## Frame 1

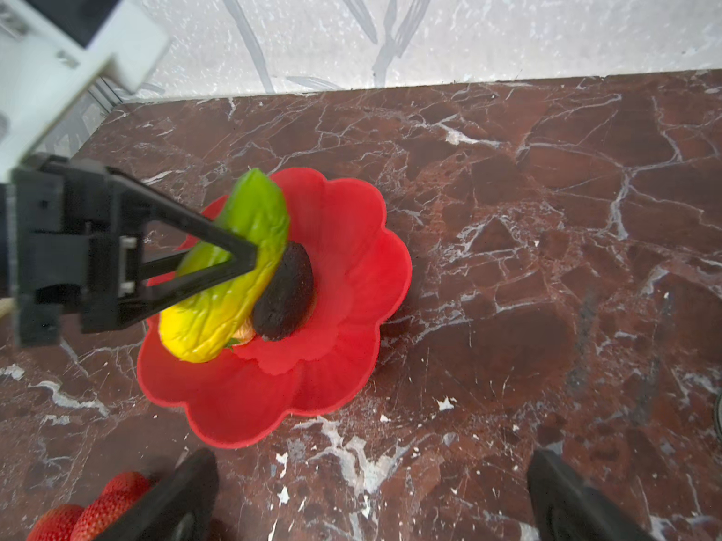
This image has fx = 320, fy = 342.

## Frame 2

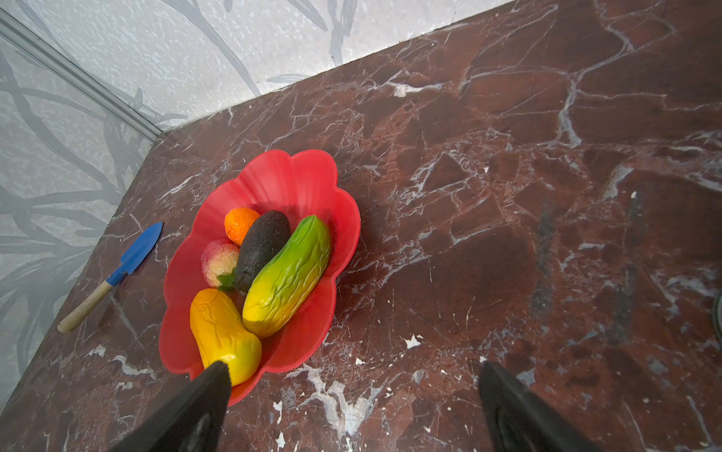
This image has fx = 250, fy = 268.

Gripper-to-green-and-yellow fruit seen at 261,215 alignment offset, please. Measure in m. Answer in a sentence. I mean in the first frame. Getting the TCP in line with the green-and-yellow fruit seen at 261,215 takes 0.065 metres left and 0.033 metres up.
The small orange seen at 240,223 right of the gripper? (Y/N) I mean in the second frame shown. N
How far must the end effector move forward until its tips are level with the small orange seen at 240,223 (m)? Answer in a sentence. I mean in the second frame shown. The gripper's remaining advance to be level with the small orange seen at 240,223 is 0.215 metres.
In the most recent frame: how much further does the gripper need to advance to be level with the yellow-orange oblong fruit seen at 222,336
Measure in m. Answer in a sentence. The gripper's remaining advance to be level with the yellow-orange oblong fruit seen at 222,336 is 0.096 metres.
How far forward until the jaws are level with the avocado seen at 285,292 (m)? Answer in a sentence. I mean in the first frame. The forward offset of the avocado seen at 285,292 from the gripper's fingertips along the gripper's pointing direction is 0.188 metres.
